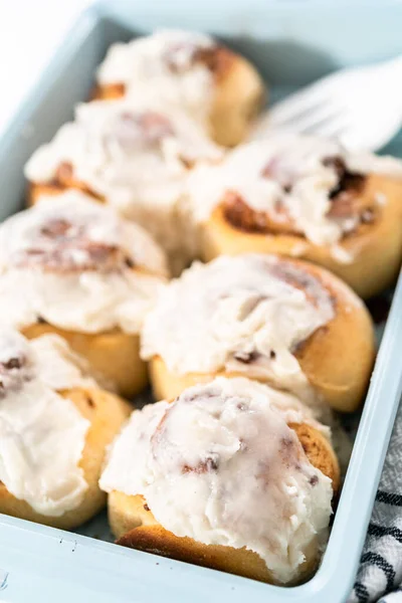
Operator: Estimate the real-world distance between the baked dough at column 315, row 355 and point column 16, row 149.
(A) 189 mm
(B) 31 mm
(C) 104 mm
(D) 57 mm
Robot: (A)
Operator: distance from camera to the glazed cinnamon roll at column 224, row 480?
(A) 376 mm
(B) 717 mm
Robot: (A)
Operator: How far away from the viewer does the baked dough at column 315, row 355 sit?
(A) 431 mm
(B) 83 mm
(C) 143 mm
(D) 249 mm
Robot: (A)
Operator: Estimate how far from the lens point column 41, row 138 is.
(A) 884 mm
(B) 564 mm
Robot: (B)
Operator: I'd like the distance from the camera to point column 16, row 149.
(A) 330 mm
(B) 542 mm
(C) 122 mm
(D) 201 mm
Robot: (B)
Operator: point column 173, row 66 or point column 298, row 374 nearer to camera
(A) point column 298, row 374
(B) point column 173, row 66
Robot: (A)
